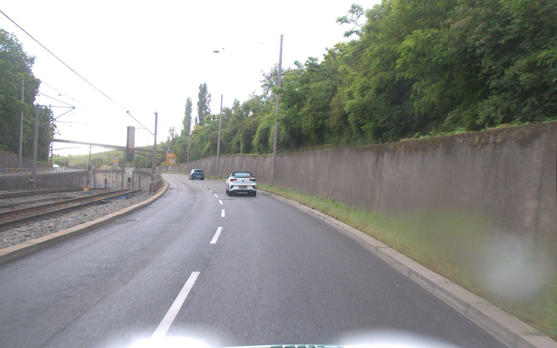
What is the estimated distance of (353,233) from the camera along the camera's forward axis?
11.3 metres

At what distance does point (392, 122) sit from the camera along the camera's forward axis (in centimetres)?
1746

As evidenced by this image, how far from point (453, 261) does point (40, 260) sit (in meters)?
6.87

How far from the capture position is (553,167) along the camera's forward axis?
20.7 ft

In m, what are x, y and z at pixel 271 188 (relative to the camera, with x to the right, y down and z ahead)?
(-0.76, 1.10, 31.57)

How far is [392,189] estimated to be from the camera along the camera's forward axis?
13.3 meters

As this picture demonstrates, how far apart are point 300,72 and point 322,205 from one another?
61.0 ft

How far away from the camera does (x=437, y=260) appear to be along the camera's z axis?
276 inches

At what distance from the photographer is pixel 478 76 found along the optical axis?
37.6ft

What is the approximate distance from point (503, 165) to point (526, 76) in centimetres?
236

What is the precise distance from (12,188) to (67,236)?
2433 cm

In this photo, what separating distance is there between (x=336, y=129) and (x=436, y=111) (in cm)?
1154

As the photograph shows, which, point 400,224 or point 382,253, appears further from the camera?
point 400,224

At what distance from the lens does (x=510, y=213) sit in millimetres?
7231

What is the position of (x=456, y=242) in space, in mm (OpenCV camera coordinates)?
(3052, 1190, 8230)

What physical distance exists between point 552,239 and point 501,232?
4.20 feet

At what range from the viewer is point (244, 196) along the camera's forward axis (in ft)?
92.0

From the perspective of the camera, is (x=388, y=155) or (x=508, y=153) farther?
(x=388, y=155)

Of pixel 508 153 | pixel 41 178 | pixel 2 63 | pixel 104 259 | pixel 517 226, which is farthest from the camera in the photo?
pixel 2 63

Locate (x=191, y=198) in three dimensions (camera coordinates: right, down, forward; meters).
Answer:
(-4.99, 1.42, 25.65)

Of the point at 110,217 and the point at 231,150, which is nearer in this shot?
the point at 110,217

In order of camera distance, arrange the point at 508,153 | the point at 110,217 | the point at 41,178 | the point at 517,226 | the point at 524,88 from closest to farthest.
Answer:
the point at 517,226 < the point at 508,153 < the point at 524,88 < the point at 110,217 < the point at 41,178

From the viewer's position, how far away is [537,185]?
6658 millimetres
